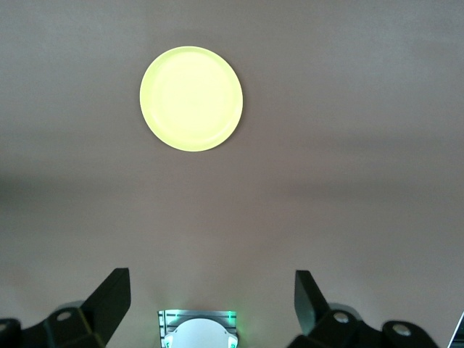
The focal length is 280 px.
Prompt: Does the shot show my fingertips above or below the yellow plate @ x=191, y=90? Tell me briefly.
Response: In the shot, the fingertips are below the yellow plate @ x=191, y=90.

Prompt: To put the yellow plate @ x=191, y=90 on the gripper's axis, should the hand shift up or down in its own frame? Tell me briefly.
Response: Move the gripper up.

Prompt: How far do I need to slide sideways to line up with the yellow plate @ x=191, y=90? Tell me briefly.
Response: It comes to 2.5 in left.

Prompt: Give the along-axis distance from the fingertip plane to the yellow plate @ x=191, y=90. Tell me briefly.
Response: The yellow plate @ x=191, y=90: 14.6 in.

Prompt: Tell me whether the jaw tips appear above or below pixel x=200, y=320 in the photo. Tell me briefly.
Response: The jaw tips appear above pixel x=200, y=320 in the photo.

